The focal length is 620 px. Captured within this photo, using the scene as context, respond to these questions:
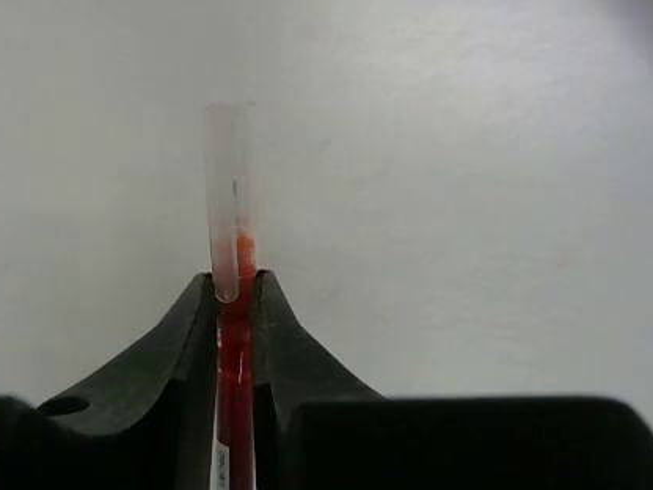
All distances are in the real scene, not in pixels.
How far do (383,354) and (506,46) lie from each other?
0.428 feet

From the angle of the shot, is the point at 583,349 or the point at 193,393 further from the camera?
the point at 583,349

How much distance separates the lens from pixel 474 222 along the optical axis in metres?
0.25

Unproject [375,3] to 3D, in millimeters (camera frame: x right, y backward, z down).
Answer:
(19, -242, -95)

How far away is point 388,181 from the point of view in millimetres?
250

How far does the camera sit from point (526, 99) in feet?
0.81

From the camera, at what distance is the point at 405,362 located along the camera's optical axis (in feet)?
0.85

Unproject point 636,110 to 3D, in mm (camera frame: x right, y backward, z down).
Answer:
(118, -246, -52)

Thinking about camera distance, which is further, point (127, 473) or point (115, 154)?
point (115, 154)

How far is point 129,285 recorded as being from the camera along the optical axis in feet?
0.84

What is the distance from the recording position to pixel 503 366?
25.9 centimetres

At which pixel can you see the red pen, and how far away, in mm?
(233,358), 127 mm

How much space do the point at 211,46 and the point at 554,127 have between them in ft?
0.46

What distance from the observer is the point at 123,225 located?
0.25 metres

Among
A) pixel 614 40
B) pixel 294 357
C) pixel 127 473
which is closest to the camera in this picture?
pixel 127 473

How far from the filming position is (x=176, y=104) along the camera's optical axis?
0.25 m

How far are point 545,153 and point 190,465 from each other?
7.88 inches

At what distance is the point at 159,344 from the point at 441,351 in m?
0.18
